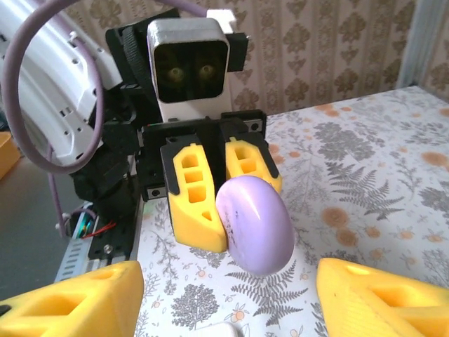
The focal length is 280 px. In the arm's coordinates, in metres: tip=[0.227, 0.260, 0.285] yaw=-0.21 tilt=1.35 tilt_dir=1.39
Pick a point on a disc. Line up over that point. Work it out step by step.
Disc: pixel (255, 224)
Where the gripper would land: below the image
Offset right in the image ≈ 0.010 m
Offset up in the image ≈ 0.025 m
Image right, in the arm's axes = (cos(yaw), sin(yaw)) = (cos(-0.21), sin(-0.21)) = (0.978, -0.208)
Image up, in the arm's axes = (-sin(yaw), cos(yaw)) = (0.208, 0.978)
Move = offset right × image right + offset up × image up = 0.010 × (0.978, -0.208) + 0.025 × (0.208, 0.978) = (0.015, 0.022) m
Goal = tip + move = (0.227, 0.260) + (0.015, 0.022) = (0.242, 0.282) m
Distance to move = √(0.015² + 0.022²) = 0.027 m
Lined up before the move (within 0.02 m)? 0.027 ≥ 0.02, so no
